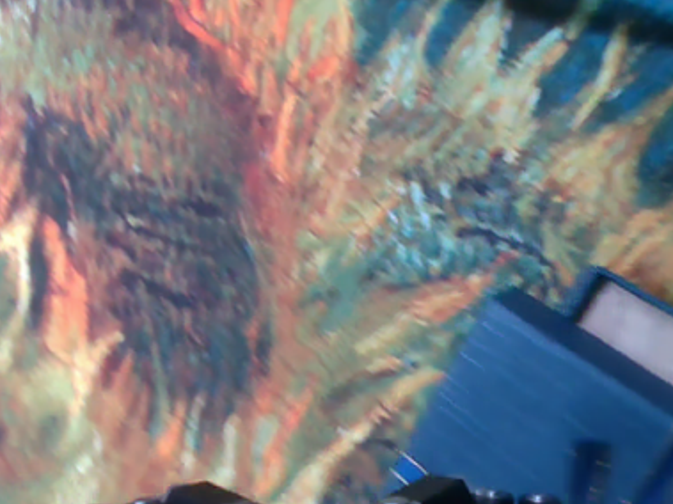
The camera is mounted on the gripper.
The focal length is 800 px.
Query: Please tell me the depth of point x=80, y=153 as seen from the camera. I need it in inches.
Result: 16.8
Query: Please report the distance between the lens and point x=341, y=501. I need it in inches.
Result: 15.4
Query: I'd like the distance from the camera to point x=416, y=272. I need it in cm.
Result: 38.8
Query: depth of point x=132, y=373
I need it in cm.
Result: 41.7
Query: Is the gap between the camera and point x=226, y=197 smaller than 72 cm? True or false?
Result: True
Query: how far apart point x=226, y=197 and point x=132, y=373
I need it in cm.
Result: 10.4
